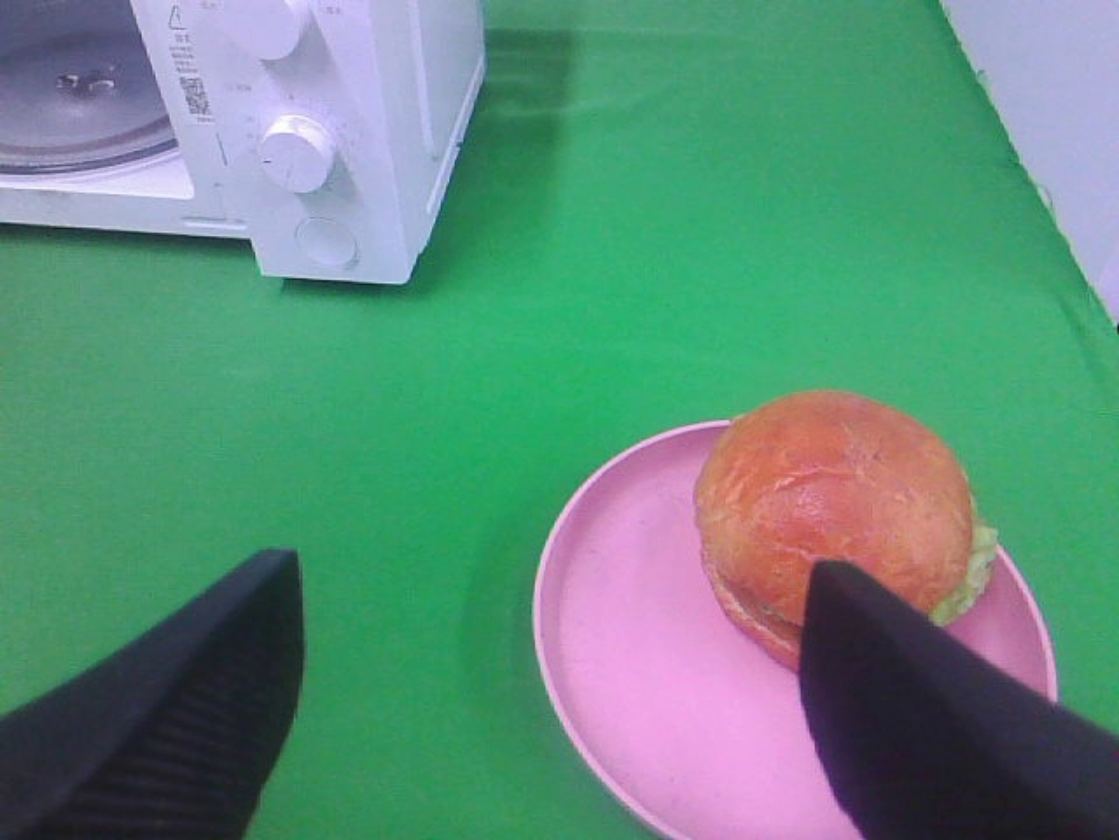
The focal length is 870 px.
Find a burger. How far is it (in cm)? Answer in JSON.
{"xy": [838, 508], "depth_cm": 32.0}
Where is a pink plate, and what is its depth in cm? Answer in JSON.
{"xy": [630, 650], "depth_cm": 38.3}
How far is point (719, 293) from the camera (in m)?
0.553
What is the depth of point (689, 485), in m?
0.438
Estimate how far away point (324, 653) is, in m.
0.387
